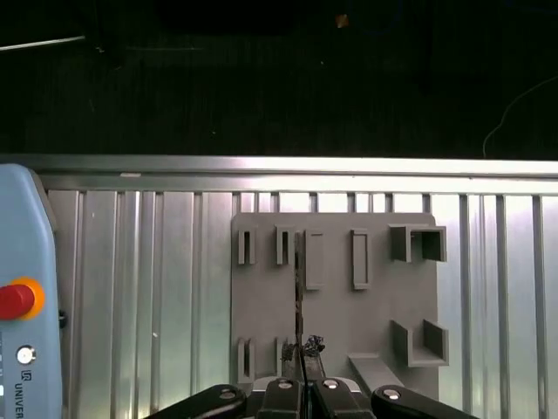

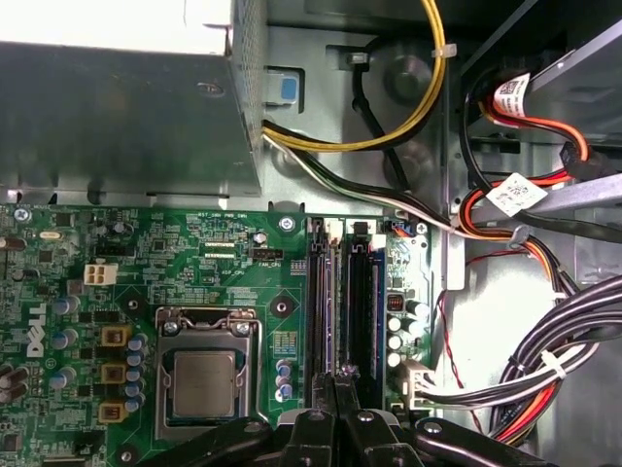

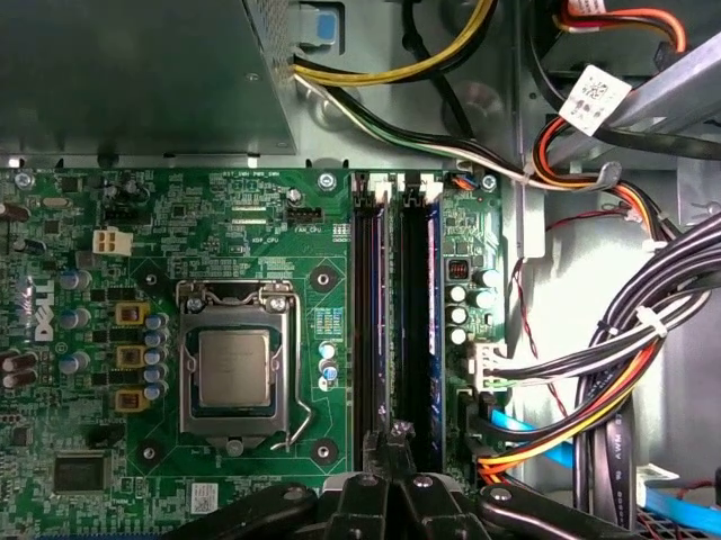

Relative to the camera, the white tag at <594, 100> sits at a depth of 5.1 inches.
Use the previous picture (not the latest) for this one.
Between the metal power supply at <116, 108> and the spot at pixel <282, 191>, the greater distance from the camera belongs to the spot at pixel <282, 191>.
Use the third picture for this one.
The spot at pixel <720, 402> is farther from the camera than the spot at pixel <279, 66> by 2.7 inches.
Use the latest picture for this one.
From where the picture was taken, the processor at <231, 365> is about 7.4 inches away.
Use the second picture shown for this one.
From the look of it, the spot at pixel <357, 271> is 7.6 inches from the camera.
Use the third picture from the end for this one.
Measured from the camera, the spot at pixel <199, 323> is 13.7 inches away.
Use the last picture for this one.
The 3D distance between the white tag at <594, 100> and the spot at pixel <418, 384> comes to 4.8 inches.
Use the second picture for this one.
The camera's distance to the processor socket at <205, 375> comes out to 7.5 inches.
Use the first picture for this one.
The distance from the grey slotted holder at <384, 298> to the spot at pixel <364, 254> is 2.0 inches.
